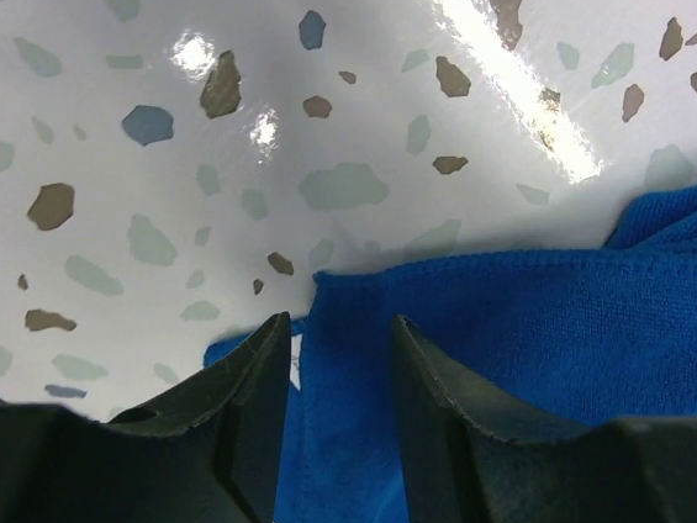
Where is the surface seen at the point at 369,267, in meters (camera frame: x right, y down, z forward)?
(0.007, 0.002, 0.167)

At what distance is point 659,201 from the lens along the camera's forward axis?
0.151 m

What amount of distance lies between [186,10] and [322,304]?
3.86 inches

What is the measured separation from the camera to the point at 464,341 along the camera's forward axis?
161 mm

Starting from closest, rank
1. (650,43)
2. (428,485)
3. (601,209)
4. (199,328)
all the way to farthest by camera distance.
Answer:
(428,485) → (650,43) → (601,209) → (199,328)

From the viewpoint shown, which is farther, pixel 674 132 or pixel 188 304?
pixel 188 304

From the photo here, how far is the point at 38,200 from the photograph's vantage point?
0.516 ft

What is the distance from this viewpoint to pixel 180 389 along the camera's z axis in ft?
0.285

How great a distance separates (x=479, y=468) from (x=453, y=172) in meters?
0.115

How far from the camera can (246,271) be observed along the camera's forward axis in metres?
0.168

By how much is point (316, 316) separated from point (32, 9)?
0.405 feet

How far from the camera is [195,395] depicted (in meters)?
0.083

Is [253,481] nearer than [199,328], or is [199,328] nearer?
[253,481]

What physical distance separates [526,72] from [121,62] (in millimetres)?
117

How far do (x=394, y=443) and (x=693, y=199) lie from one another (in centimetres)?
12.7

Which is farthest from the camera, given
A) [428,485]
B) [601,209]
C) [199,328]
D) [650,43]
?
[199,328]

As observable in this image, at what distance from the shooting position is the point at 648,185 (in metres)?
0.153

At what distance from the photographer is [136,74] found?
5.52 inches

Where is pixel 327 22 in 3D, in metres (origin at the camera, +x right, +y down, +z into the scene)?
(-0.006, -0.066, 0.134)

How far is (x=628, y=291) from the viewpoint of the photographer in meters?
0.137

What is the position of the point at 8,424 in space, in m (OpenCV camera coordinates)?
(-0.024, 0.011, 0.033)

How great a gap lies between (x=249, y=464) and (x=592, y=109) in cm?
13.4

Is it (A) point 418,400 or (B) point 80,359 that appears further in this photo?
(B) point 80,359
